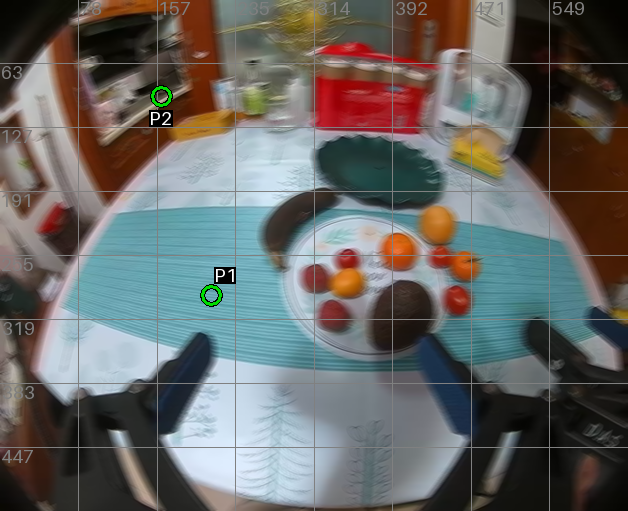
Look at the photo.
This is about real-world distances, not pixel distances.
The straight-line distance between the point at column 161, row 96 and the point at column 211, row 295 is 202.2 cm.
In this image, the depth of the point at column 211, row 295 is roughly 26.4 cm.
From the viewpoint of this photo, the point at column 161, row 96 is 127.0 cm away.
